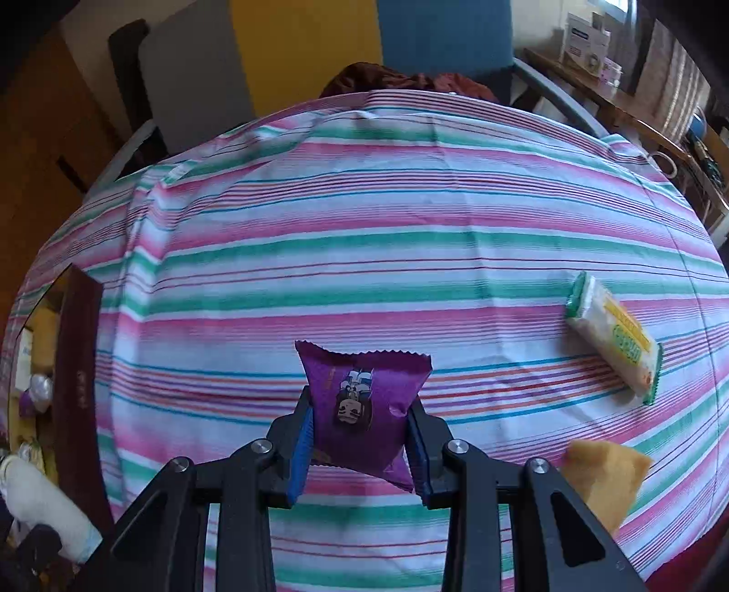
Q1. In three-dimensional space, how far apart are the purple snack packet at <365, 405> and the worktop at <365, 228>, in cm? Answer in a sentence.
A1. Taking depth into account, the purple snack packet at <365, 405> and the worktop at <365, 228> are 14.7 cm apart.

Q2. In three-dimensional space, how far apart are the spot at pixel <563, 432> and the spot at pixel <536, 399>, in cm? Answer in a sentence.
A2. Taking depth into account, the spot at pixel <563, 432> and the spot at pixel <536, 399> are 3.1 cm apart.

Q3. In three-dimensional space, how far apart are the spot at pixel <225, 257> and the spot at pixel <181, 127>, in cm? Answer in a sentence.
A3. Taking depth into account, the spot at pixel <225, 257> and the spot at pixel <181, 127> are 86.0 cm apart.

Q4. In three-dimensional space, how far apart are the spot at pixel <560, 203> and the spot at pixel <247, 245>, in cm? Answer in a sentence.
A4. Taking depth into account, the spot at pixel <560, 203> and the spot at pixel <247, 245> are 28.9 cm apart.

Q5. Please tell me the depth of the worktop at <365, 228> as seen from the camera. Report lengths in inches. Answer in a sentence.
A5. Relative to the camera, the worktop at <365, 228> sits at a depth of 8.1 in.

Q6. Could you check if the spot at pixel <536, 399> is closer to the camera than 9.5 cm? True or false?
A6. false

